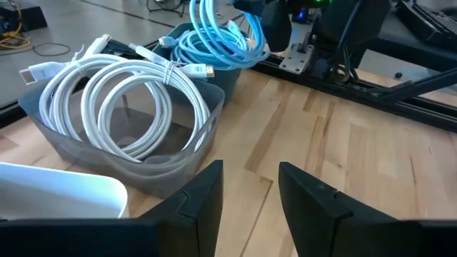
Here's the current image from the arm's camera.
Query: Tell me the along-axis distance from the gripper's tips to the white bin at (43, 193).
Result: 2.8in
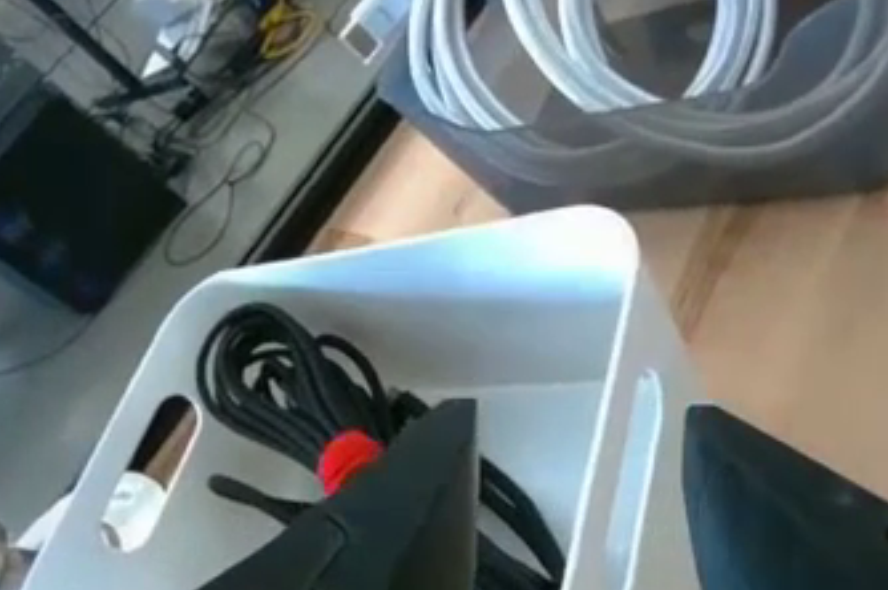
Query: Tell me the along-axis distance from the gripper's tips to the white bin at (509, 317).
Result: 6.5in
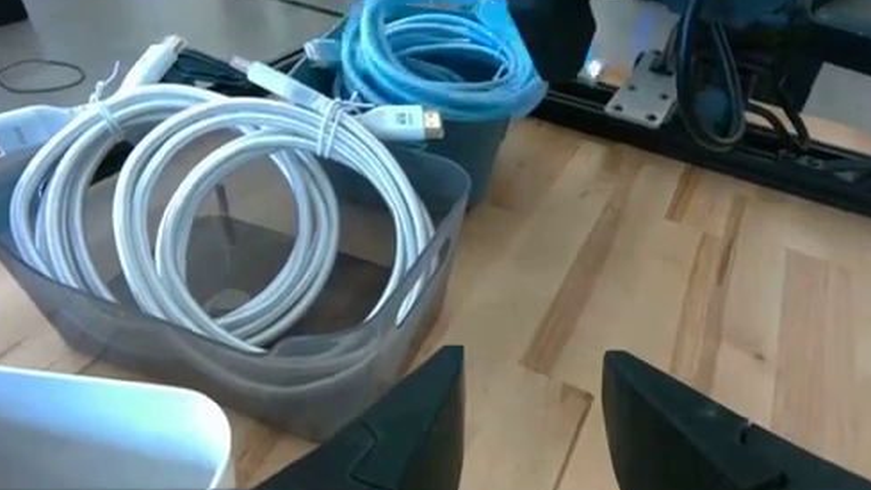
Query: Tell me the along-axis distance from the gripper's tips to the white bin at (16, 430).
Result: 2.8in
